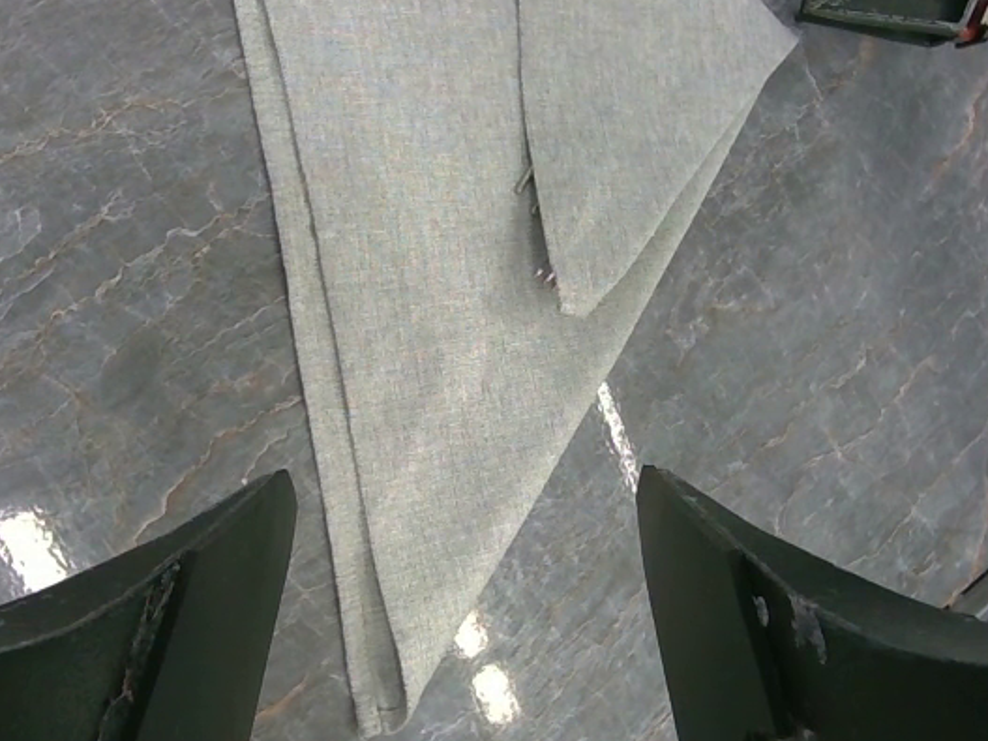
The side offset from the fingertips to the cloth near (x=420, y=74) works out to 22 mm left.
The approach depth from the fingertips to the cloth near (x=420, y=74) is about 258 mm.
